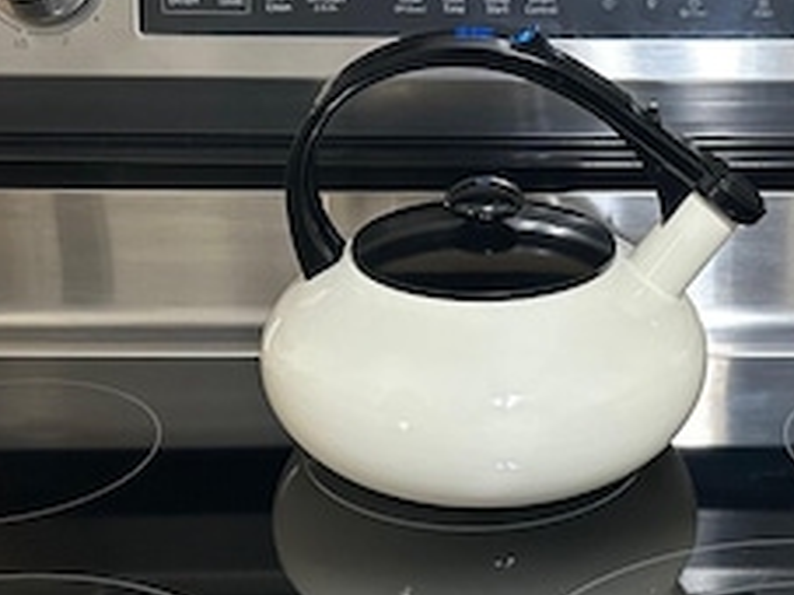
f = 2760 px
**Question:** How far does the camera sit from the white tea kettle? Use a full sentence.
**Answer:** Seen from the camera, the white tea kettle lies at a depth of 1.23m.

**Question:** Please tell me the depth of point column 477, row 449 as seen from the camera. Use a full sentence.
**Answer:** The depth of point column 477, row 449 is 1.24m.

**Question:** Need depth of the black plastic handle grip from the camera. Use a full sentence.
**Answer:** The black plastic handle grip has a depth from the camera of 1.23m.

